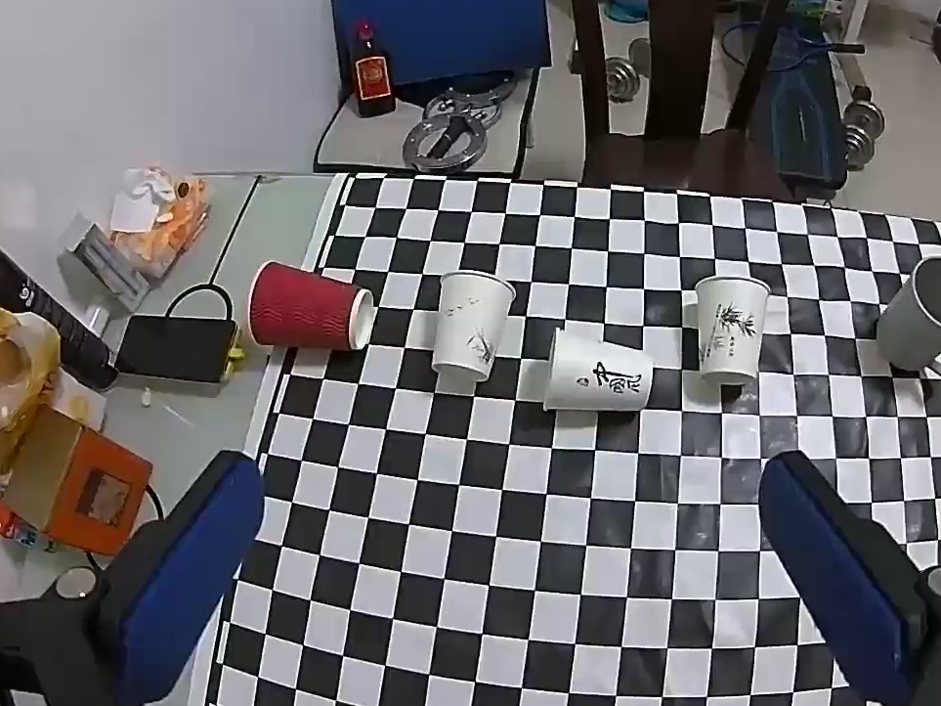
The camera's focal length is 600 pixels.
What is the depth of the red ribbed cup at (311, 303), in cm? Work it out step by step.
True size ≈ 7.1 cm
Edge pixels: (303, 346), (317, 274)
Size in pixels = sqrt((317 - 303)^2 + (346 - 274)^2) = 73 px
Distance = focal length * true size / size in pixels = 600 * 7.1 / 73 = 58.4 cm
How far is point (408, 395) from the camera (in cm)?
56.0
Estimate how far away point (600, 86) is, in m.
1.092
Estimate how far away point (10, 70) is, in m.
0.424
